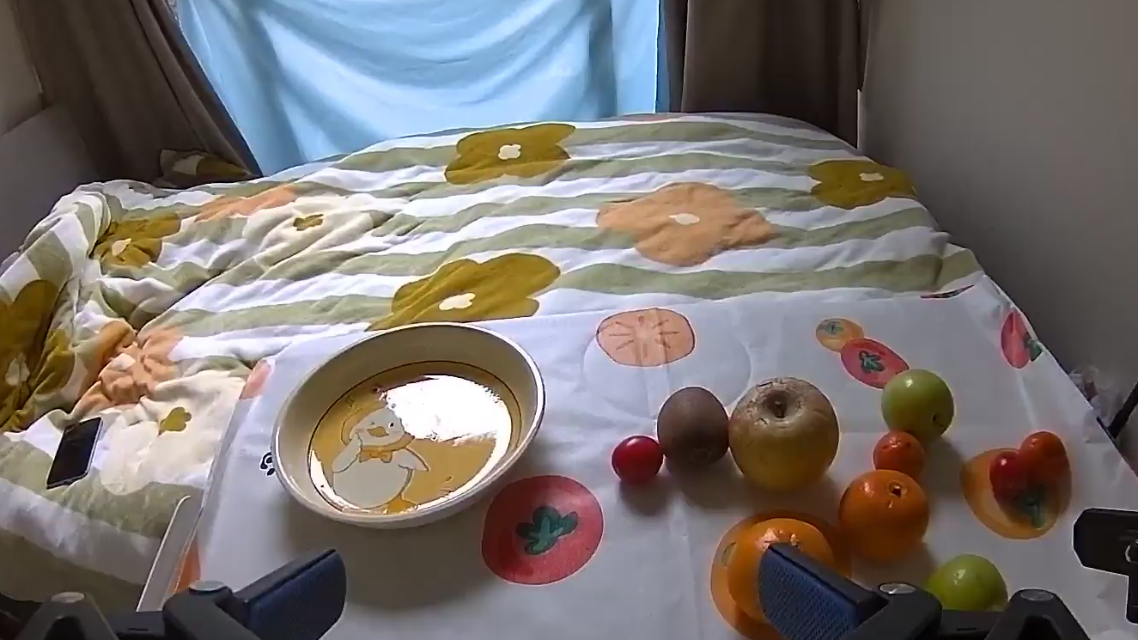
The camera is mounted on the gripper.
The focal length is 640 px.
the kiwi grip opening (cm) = 5
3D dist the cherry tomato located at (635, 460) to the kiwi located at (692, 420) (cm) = 5
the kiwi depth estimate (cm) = 41
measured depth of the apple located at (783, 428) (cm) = 37
